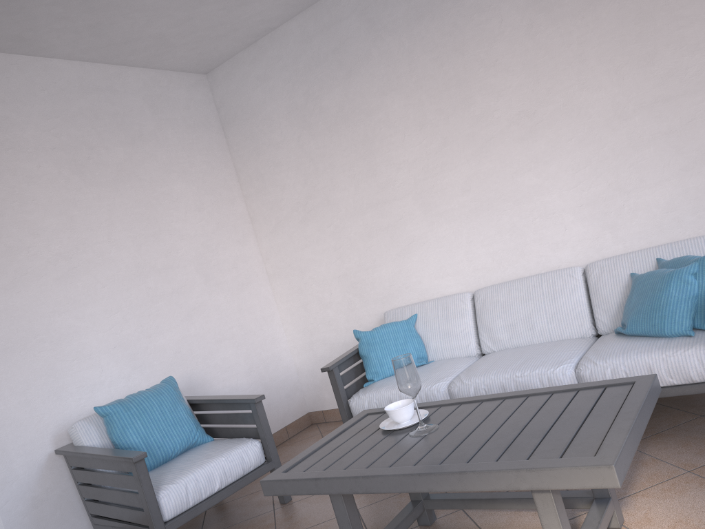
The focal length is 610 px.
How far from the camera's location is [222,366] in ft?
14.1

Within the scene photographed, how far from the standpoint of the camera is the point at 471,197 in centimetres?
378

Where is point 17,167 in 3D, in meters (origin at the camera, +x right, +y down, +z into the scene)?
(-1.90, -0.55, 3.47)

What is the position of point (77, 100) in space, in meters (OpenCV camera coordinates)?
(-1.75, -1.04, 3.88)

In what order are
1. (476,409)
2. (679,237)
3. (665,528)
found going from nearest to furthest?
(665,528), (476,409), (679,237)

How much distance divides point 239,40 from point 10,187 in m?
1.89

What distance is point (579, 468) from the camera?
155cm

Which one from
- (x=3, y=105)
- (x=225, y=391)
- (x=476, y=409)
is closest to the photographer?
(x=476, y=409)

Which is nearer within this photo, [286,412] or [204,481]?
[204,481]

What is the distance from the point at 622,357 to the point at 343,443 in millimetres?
1286

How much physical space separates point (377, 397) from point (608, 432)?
1.82 metres

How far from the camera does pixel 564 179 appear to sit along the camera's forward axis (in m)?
3.45

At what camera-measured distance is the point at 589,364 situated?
2762mm

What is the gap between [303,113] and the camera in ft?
14.4

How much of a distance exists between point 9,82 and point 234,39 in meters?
1.50

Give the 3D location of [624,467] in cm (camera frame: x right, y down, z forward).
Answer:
(70, 52, 156)

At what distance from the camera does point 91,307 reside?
362 centimetres

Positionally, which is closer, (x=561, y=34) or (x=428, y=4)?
(x=561, y=34)

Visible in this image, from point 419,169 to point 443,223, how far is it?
1.25 feet

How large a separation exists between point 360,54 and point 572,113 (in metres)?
1.45

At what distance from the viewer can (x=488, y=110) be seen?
3624mm

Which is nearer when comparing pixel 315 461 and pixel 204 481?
pixel 315 461

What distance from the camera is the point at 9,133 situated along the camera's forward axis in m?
3.48
